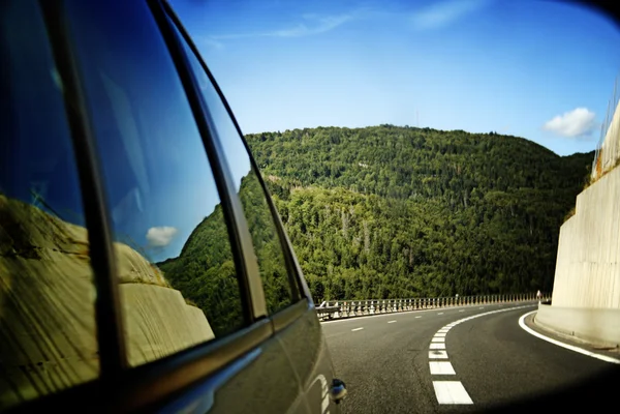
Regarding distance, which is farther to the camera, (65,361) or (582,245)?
(582,245)

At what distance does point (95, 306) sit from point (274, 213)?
2434 millimetres

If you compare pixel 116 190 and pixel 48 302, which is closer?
pixel 48 302

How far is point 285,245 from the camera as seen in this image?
11.2 feet

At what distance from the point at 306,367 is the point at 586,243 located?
68.0 ft

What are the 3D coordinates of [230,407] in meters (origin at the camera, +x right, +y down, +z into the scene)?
(-0.16, 0.40, 1.28)

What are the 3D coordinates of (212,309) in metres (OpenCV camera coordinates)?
(-0.28, 0.29, 1.82)

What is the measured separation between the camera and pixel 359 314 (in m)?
46.6

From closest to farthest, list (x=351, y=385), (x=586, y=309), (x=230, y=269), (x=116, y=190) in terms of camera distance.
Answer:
(x=116, y=190) → (x=230, y=269) → (x=351, y=385) → (x=586, y=309)

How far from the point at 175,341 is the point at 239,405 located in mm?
196

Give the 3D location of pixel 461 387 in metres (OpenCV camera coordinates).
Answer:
(1.87, 2.22, 7.89)

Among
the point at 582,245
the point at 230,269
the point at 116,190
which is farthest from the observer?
the point at 582,245

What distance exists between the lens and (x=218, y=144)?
243 cm

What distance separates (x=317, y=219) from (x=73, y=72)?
8.46 m

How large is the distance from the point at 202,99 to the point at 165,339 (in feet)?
4.03

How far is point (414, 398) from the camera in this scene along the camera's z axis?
277 inches

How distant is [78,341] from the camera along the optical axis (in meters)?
0.96

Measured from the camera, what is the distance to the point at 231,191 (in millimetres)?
2432

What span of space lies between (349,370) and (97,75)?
9.00 m

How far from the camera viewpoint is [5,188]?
2.89 ft

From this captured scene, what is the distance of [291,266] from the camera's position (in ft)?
11.3

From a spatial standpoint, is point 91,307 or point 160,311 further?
point 160,311

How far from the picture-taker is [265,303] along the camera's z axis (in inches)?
96.5
